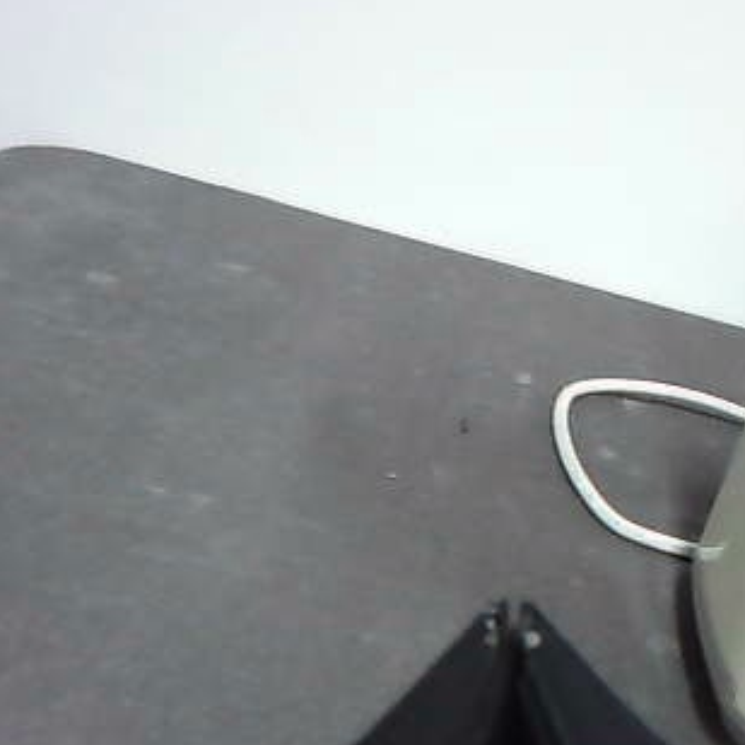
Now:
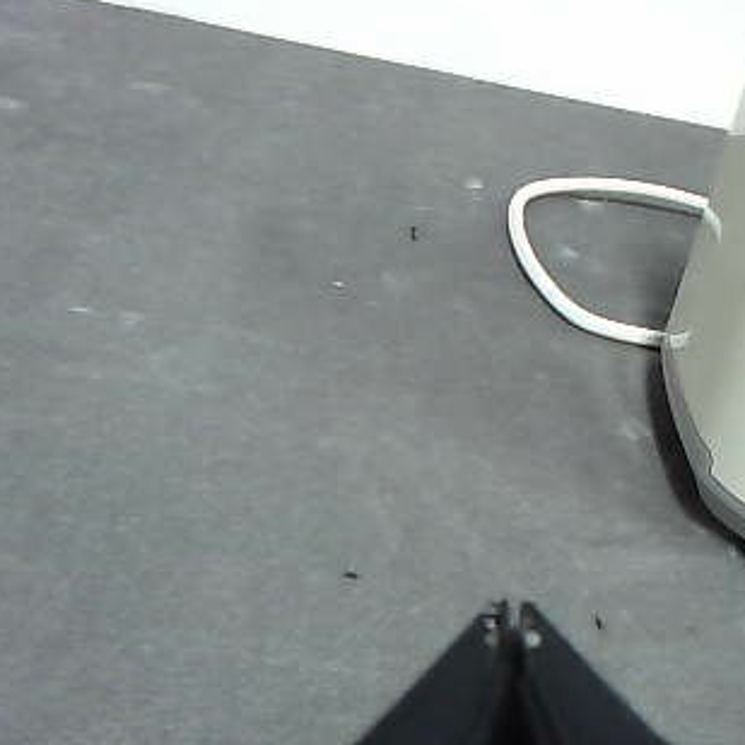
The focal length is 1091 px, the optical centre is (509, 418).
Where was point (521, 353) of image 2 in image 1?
[558, 556]
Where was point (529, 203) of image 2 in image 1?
[574, 402]
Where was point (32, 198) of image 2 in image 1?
[119, 375]
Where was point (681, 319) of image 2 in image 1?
[715, 533]
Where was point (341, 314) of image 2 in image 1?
[392, 506]
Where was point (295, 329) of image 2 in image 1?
[349, 519]
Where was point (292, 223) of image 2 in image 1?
[353, 410]
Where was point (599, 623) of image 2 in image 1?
out of view
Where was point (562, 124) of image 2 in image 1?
[610, 320]
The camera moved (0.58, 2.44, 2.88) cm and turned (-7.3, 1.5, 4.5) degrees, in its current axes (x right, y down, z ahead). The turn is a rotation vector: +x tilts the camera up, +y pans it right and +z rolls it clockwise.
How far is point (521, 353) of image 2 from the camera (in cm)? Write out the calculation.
Same point in image 1: (558, 556)
Lens distortion: small
Corrected for the turn = (558, 556) rotated by (7.3, -1.5, -4.5) degrees = (534, 413)
Disparity in y = 413 - 353 = 60 px
Pixels from centre = 413 - 418 = -5 px
Depth = (focal length × move down - pixels from centre × move ahead) / disparity = (1091 × 2.44 - (-5) × 2.88) / 60 = (2662.04 - (-14.4)) / 60 = 2676.44 / 60 = 44.6 cm
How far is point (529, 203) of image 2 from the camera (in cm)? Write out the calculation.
Same point in image 1: (574, 402)
Lens distortion: small
Corrected for the turn = (574, 402) rotated by (7.3, -1.5, -4.5) degrees = (539, 258)
Disparity in y = 258 - 203 = 55 px
Pixels from centre = 258 - 418 = -160 px
Depth = (focal length × move down - pixels from centre × move ahead) / disparity = (1091 × 2.44 - (-160) × 2.88) / 55 = (2662.04 - (-460.8)) / 55 = 3122.84 / 55 = 56.8 cm
